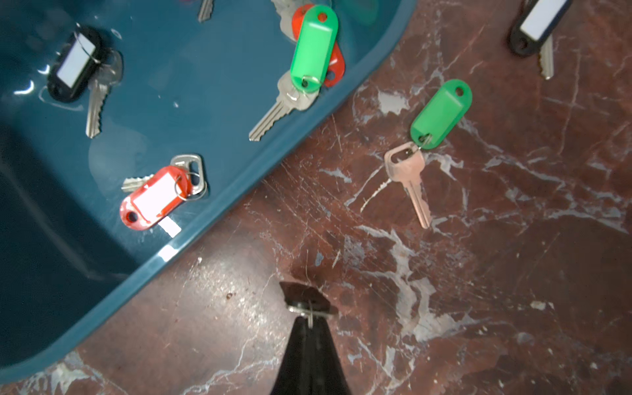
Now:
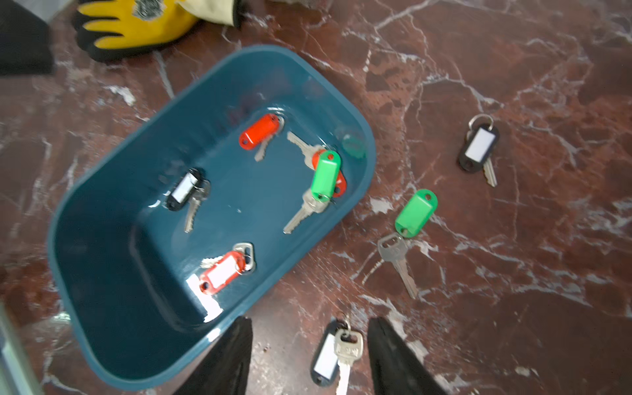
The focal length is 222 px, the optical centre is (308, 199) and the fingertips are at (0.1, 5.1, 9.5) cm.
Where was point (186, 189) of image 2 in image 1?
[80, 66]
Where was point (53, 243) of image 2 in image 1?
out of view
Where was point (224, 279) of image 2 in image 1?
[160, 207]
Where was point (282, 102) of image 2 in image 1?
out of view
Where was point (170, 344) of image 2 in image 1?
[81, 296]
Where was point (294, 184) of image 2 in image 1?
[263, 64]
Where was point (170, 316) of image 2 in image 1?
[79, 259]
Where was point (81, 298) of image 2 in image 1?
out of view
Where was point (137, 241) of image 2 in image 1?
[4, 150]
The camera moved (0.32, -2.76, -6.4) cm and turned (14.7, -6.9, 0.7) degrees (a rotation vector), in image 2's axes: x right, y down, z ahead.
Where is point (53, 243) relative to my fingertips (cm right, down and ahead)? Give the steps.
Match in image 1: out of view, so can't triangulate
Depth ≈ 16.8 cm
Right of the camera ≈ -19.4 cm
Down from the camera ≈ 3.2 cm
From the fingertips = (right, down, depth) - fingertips = (-19.4, 3.2, 16.8) - (0.1, 5.1, 9.5) = (-19.5, -1.9, 7.3) cm
Between the fingers? no
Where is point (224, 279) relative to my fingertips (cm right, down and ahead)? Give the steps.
Match in image 1: (160, 207)
Lens distortion: small
With the camera's turn undone = (160, 207) rotated by (-14.7, 6.9, -0.7) degrees = (191, 265)
Shift in x = 191 - 224 = -33 px
Pixels from centre = 191 - 308 = -117 px
Depth = (focal length · move right - pixels from centre · move ahead) / shift = (222 · 0.32 - (-117) · (-6.4)) / (-33) = (71.04 - 748.8) / (-33) = -677.76 / (-33) = 20.5 cm
Right of the camera ≈ -7.8 cm
Down from the camera ≈ 6.9 cm
From the fingertips = (right, down, depth) - fingertips = (-7.8, 6.9, 20.5) - (0.1, 5.1, 9.5) = (-7.9, 1.8, 11.0) cm
Between the fingers? no
